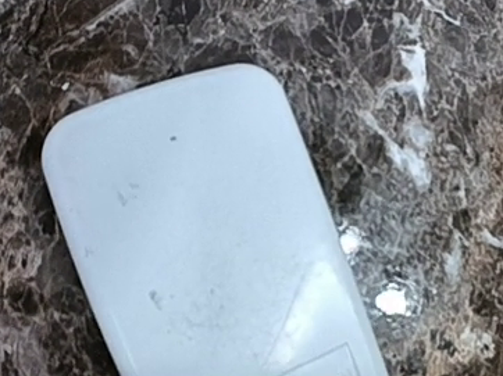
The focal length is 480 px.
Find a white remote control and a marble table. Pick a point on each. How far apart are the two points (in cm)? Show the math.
White remote control: at (220, 307), depth ≈ 9.1 cm
Marble table: at (470, 71), depth ≈ 14.0 cm
Offset across the image ≈ 9.5 cm
Depth offset = 14.0 - 9.1 = 4.9 cm
Total distance = √(offset across the image² + depth offset²) = √(9.5² + 4.9²) = 10.7 cm
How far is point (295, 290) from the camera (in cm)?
9.6
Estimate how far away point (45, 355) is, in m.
0.095
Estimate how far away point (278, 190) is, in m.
0.097
